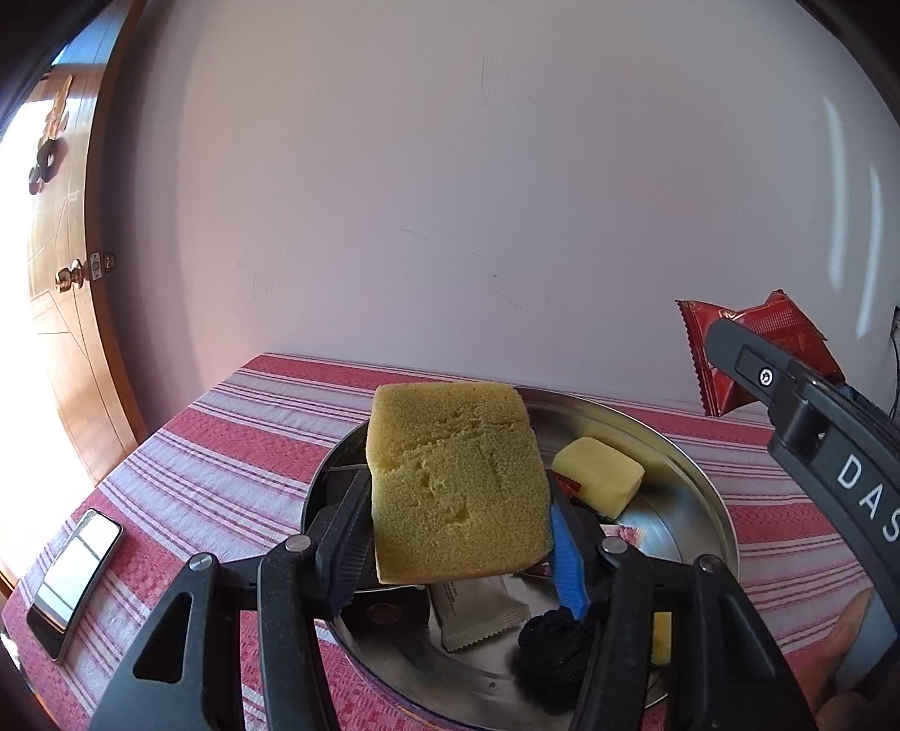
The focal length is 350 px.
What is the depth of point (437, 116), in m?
0.326
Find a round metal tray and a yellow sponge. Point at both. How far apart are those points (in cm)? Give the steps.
Round metal tray: pixel (715, 495), depth: about 17.8 cm
Yellow sponge: pixel (458, 484), depth: about 9.5 cm
Difference across the image: about 18.3 cm
Depth difference = 17.8 - 9.5 = 8.3 cm
Total distance = sqrt(difference across the image^2 + depth difference^2) = sqrt(18.3^2 + 8.3^2) = 20.1 cm
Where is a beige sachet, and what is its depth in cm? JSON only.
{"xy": [478, 613], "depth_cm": 16.1}
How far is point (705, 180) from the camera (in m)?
0.292
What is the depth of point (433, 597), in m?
0.177
